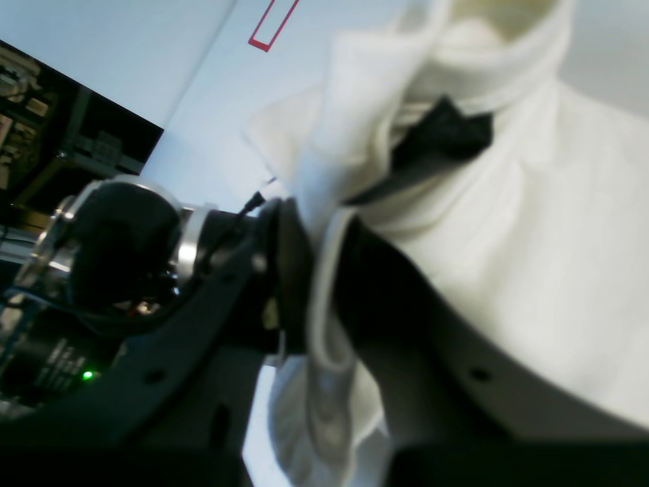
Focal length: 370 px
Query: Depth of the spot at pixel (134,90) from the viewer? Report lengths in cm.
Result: Looks like 72.1 cm.
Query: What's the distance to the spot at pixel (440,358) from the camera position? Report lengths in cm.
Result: Roughly 6.3 cm.
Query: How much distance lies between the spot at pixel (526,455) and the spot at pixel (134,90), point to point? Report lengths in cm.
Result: Estimated: 85.3 cm.
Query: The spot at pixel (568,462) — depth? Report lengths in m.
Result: Looks like 0.038 m.
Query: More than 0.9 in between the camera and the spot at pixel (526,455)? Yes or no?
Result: Yes
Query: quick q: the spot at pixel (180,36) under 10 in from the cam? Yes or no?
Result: No
